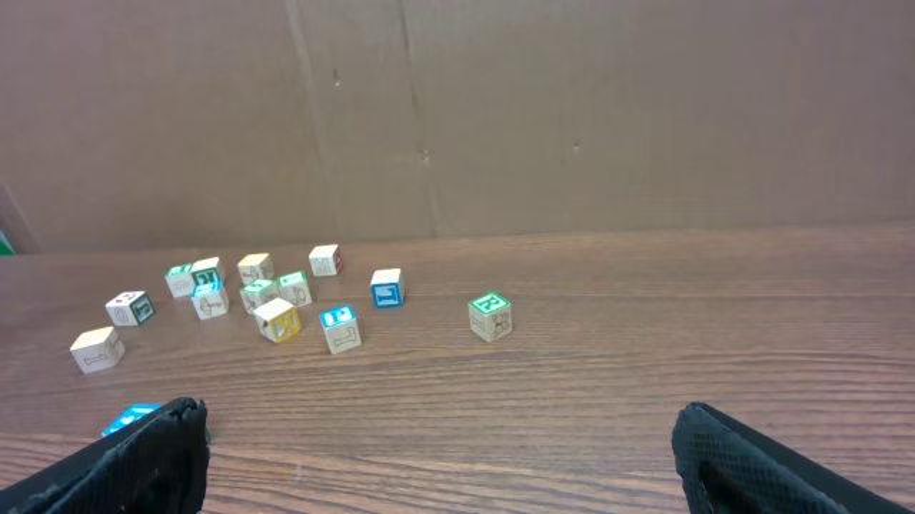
Gripper's trailing side when heading for the blue-faced cube located at (338,319), camera view: right or left?
Answer:
Right
If the blue-faced cube located at (338,319) and the green-faced cube located at (491,307) are sorted by x with reverse=False, which ends up last, the green-faced cube located at (491,307) or the blue-faced cube located at (338,319)?
Answer:
The green-faced cube
